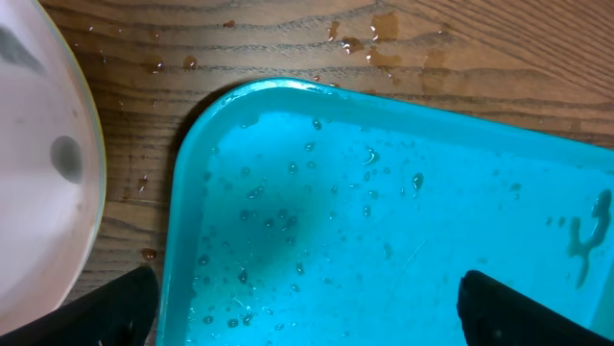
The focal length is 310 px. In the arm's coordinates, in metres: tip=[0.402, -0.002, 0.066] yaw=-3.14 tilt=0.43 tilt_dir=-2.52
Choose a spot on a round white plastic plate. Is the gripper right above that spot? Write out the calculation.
Round white plastic plate: at (28, 221)
Going straight down, the gripper lands at: (258, 212)
Gap right in the image: about -0.093 m
Gap up in the image: about 0.008 m, after correcting for the viewing angle (in raw pixels, the point is below the landing spot)
Image right, in the arm's axes = (cos(yaw), sin(yaw)) = (cos(-3.14), sin(-3.14)) = (-1.000, -0.002)
Image up, in the arm's axes = (-sin(yaw), cos(yaw)) = (0.002, -1.000)
Move = gap right * image right + gap up * image up = -0.093 * (-1.000, -0.002) + 0.008 * (0.002, -1.000) = (0.093, -0.008) m
New position = tip + move = (0.402, -0.002) + (0.093, -0.008) = (0.495, -0.010) m
Length of the move = sqrt(0.093^2 + (-0.008)^2) = 0.093 m
Lined up (within 0.02 m)? 0.093 >= 0.02, so no
